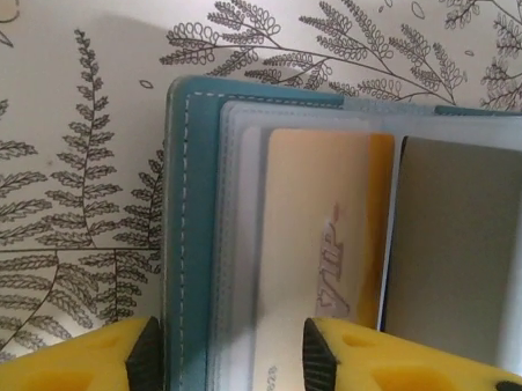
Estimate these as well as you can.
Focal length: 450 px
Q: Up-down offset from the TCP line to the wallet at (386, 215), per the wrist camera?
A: Up 1.3 cm
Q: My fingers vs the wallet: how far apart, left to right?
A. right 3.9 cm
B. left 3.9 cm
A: A
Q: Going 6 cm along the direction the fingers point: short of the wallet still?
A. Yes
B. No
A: B
